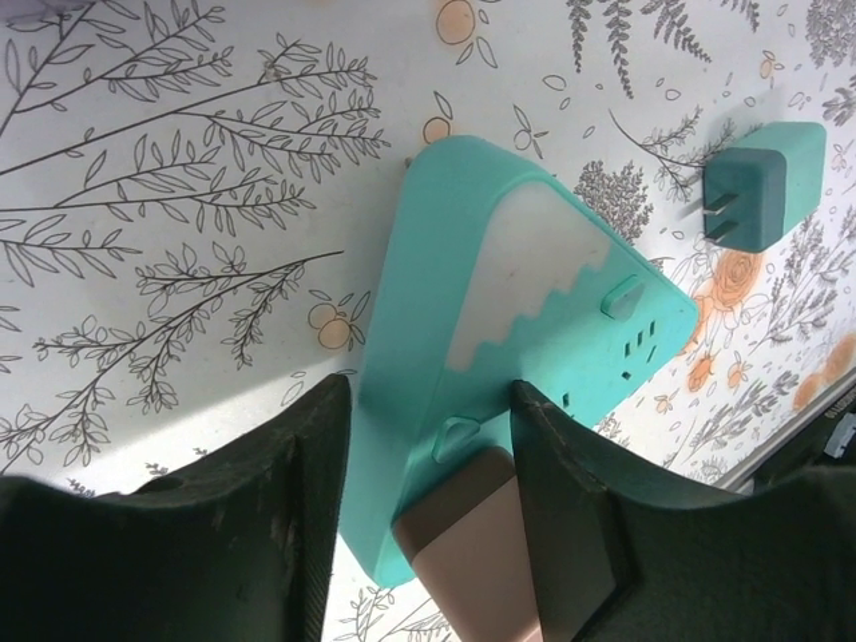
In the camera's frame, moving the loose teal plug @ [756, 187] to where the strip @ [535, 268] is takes 4.2 in to the left, 1.6 in down and 3.2 in back.
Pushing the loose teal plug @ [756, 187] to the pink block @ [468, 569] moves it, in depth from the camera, closer
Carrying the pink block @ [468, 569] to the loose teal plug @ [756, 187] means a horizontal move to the right in the frame.
